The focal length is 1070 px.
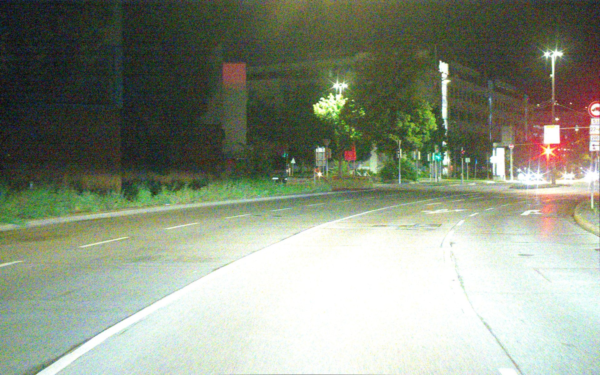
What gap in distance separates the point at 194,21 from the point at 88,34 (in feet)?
68.7

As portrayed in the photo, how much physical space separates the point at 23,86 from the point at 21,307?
28.4 meters

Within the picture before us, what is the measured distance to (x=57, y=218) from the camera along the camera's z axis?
27.6 m

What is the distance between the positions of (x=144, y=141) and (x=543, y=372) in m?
48.6

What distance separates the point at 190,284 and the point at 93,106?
3563cm

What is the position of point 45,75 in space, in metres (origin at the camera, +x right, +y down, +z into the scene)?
(-8.83, -3.75, 37.44)

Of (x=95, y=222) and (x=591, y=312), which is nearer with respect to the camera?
(x=591, y=312)

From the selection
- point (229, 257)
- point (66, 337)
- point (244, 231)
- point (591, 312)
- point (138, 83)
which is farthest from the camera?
point (138, 83)

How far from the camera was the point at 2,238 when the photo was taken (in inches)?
858

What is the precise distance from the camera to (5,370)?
8.09 m

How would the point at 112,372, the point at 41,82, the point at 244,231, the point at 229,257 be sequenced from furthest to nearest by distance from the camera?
1. the point at 41,82
2. the point at 244,231
3. the point at 229,257
4. the point at 112,372

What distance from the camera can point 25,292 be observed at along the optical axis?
12.7 meters

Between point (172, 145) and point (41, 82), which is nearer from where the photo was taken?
point (41, 82)

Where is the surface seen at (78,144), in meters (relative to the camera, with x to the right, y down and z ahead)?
(-9.82, -1.76, 47.93)

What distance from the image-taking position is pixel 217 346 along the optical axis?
919 centimetres

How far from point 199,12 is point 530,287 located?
161 ft

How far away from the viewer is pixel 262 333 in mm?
9905

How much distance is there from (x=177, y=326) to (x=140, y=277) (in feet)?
15.1

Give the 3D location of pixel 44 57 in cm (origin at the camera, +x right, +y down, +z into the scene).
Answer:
(-838, -415, 3543)

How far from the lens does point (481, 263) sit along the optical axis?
17.7 metres

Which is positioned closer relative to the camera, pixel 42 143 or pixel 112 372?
pixel 112 372

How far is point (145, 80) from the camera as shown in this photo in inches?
2211

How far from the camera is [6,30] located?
109 ft
